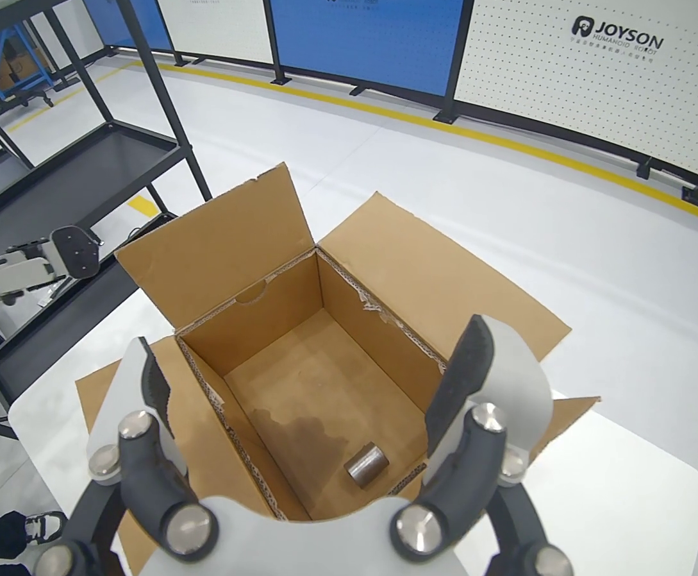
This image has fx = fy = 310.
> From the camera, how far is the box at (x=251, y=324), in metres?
0.458 metres
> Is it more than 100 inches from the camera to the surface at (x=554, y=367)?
Nope
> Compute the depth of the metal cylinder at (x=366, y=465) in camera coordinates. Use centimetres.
39.0 centimetres
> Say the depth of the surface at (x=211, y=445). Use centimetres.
29.5 centimetres
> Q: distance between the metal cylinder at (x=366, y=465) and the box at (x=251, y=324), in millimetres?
250 millimetres
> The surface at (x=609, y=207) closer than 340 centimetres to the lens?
Yep
